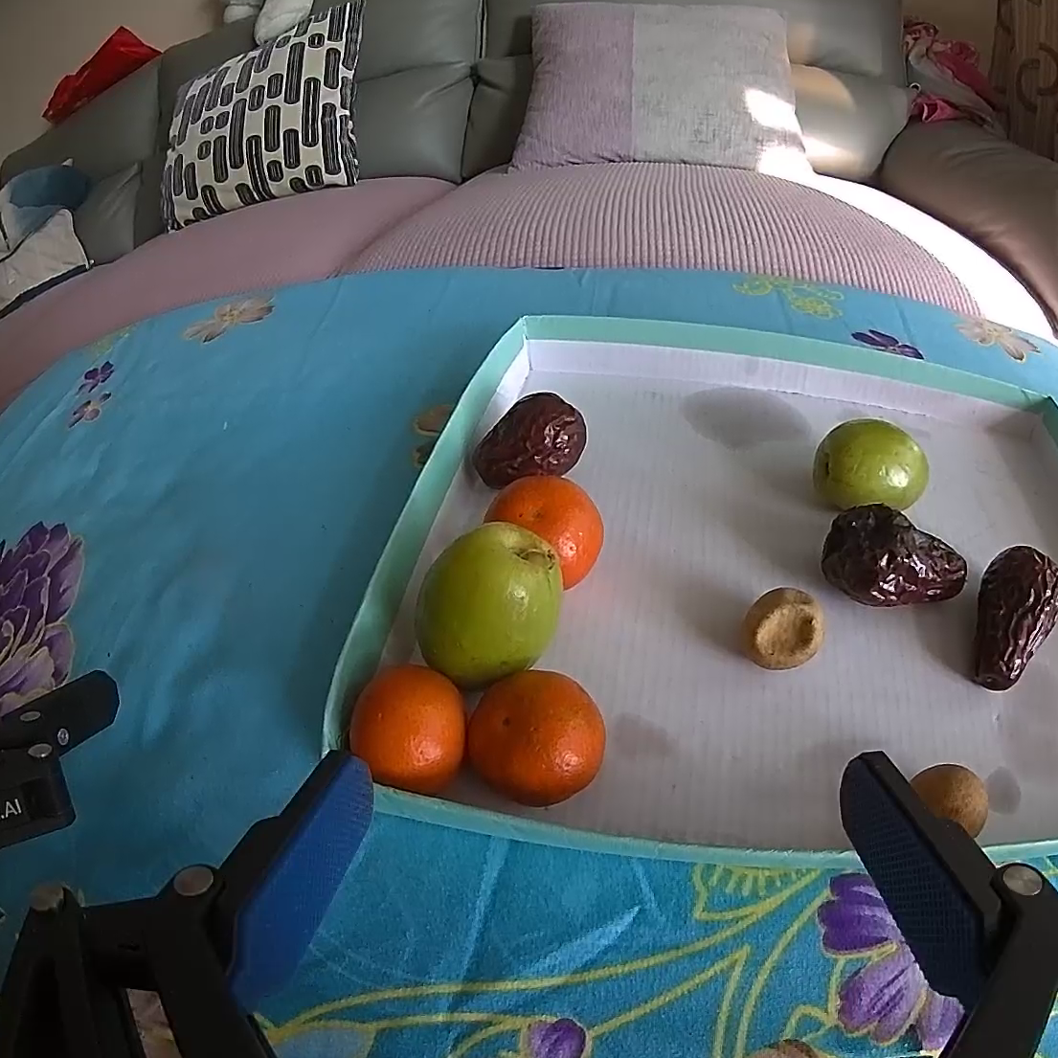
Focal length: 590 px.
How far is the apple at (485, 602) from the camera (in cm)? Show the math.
Actual span ~ 3.8 cm
Edges: (431, 566), (550, 645)
Span in pixels = sqrt((550 - 431)**2 + (645 - 566)**2) = 143 px
Depth = focal length * actual span / span in pixels = 590 * 3.8 / 143 = 15.7 cm
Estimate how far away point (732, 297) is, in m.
0.35
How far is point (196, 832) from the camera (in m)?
0.14
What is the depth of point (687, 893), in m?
0.14
